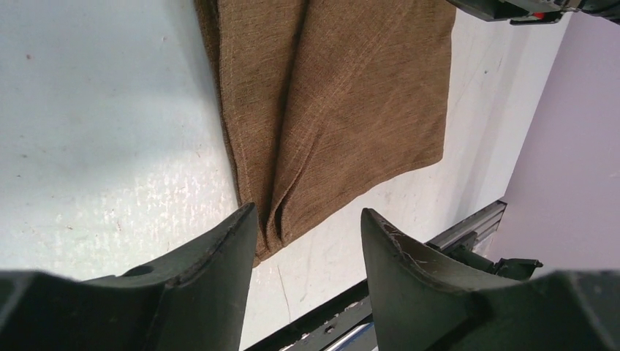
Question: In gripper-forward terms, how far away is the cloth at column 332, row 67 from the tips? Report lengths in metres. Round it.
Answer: 0.10 m

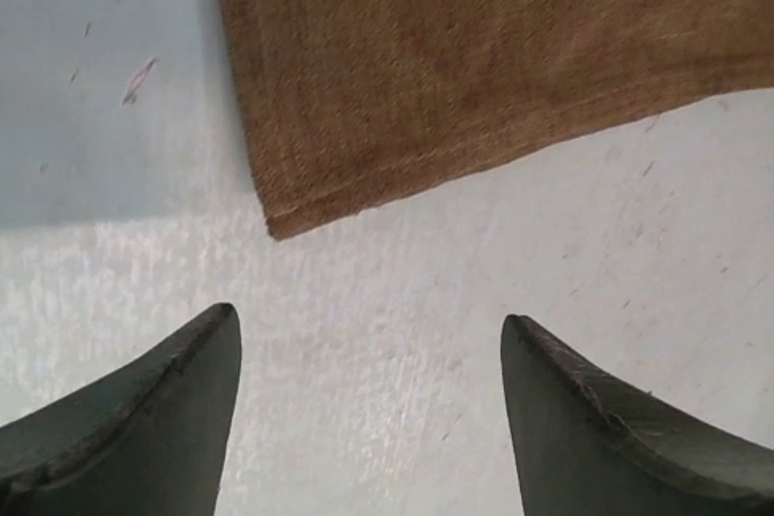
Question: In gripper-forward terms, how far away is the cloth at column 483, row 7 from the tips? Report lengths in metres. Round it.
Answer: 0.07 m

